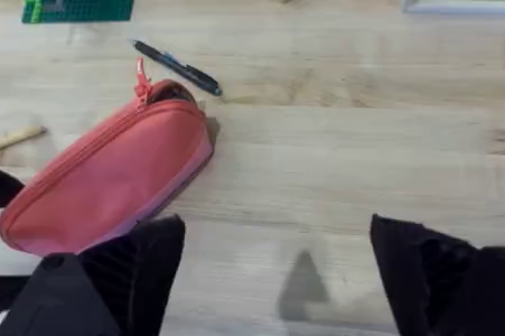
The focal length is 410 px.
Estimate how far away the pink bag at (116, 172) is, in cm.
40.6
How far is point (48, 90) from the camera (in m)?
0.521
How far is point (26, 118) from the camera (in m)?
0.518
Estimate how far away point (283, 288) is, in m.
0.409
